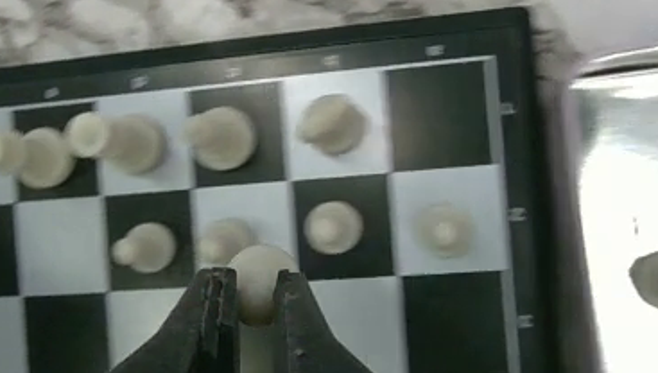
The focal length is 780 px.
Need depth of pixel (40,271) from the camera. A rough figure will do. Approximately 10 inches.
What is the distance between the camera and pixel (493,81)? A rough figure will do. Approximately 9 inches.
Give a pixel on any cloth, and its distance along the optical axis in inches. Cloth not visible.
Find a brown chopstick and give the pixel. Can't see any brown chopstick.
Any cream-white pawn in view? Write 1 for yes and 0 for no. 1
